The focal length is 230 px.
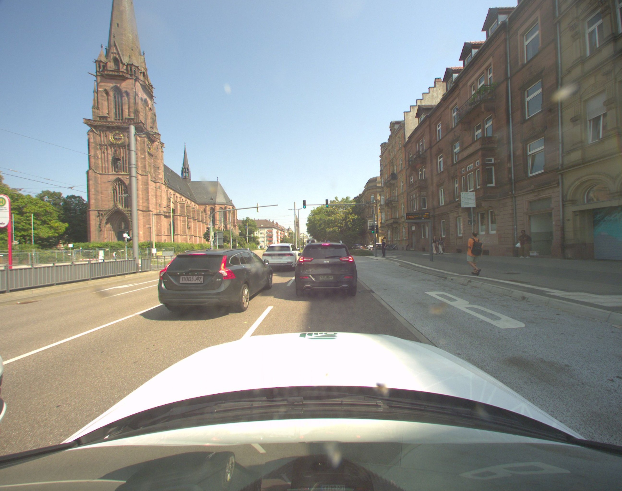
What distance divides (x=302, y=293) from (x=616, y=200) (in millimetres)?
14765

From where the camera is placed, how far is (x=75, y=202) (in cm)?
6852

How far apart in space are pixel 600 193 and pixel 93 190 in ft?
264

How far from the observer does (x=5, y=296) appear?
26.0ft

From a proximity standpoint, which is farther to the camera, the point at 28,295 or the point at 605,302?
the point at 28,295

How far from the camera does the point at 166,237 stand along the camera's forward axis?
68.1 meters

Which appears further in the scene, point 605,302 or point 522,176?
point 522,176

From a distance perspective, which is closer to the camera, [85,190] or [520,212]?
[520,212]

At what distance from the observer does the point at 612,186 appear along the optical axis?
10.5m

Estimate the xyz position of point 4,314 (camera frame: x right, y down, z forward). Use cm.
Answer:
(-835, 186, 626)

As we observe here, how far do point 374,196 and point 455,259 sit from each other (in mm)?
47473

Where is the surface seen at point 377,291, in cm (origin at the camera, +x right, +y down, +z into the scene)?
(201, 151, 751)

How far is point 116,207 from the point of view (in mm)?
55856

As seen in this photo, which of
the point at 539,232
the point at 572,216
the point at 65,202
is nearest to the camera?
the point at 572,216

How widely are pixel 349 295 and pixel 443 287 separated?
3.09 m

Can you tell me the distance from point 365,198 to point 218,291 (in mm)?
64513

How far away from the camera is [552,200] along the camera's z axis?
43.8ft

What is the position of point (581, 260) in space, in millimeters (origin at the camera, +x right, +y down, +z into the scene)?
(13321, 828, 11672)

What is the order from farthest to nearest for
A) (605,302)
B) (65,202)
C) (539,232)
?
(65,202), (539,232), (605,302)

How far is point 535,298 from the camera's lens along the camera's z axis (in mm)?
5155

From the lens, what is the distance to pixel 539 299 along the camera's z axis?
5.08 m

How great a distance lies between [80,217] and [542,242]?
321 ft

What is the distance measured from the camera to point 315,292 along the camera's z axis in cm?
642
